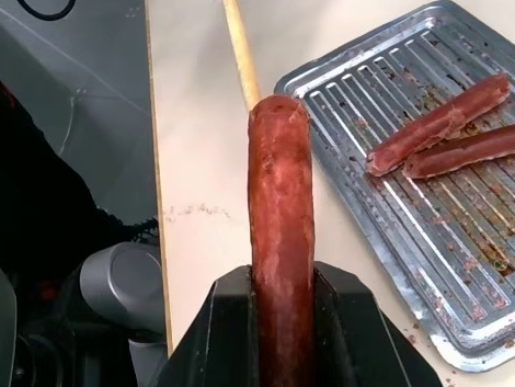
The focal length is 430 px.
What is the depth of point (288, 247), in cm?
8.4
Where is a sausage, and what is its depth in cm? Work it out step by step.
Position in the image: (438, 125)
Edge pixels: (367, 167), (509, 84)
Size in the image = √((509 − 367)² + (167 − 84)²) = 164 px
Real size ≈ 9.0 cm
Distance from the camera = focal length × real size / size in the image = 430 × 9.0 / 164 = 23.6 cm
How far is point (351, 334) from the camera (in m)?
0.068
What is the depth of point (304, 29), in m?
0.328
